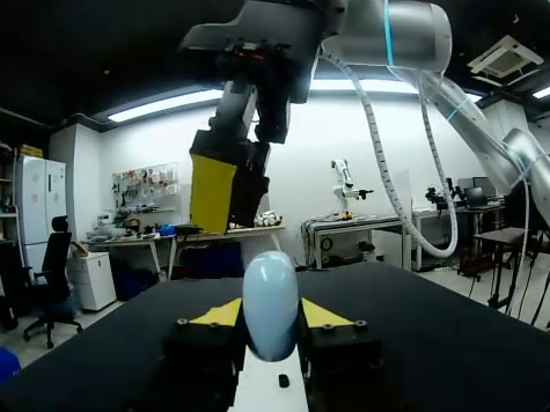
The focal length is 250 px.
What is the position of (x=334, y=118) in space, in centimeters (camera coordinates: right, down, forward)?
(81.8, -121.6, 317.8)

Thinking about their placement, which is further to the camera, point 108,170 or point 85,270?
point 108,170

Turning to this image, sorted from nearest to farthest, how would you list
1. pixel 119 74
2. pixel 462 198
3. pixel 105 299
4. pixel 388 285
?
pixel 388 285
pixel 105 299
pixel 462 198
pixel 119 74

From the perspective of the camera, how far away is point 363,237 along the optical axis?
10.179 ft

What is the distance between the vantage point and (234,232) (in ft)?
8.612

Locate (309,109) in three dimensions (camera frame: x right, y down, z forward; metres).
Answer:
(0.484, -1.351, 3.205)

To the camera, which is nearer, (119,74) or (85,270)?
(85,270)

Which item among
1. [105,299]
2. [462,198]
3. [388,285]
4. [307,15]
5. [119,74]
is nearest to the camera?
[307,15]

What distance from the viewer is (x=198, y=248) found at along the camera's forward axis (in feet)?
8.955

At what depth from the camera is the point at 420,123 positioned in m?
3.138

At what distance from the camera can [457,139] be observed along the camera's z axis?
10.152 ft

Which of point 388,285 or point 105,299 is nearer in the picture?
point 388,285

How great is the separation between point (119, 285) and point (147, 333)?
2767 millimetres

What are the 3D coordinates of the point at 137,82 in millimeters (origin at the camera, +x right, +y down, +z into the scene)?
(-1978, -1781, 2782)

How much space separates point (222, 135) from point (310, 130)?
3.259 meters

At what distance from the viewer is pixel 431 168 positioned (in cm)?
306.5

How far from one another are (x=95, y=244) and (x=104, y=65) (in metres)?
2.569

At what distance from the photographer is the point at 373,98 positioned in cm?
319.7

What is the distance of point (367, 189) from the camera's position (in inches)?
120.33

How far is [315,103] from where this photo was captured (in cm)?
321.1

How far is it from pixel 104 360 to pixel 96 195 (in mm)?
3825

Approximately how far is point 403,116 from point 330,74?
131.6cm

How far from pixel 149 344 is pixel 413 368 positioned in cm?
36.6
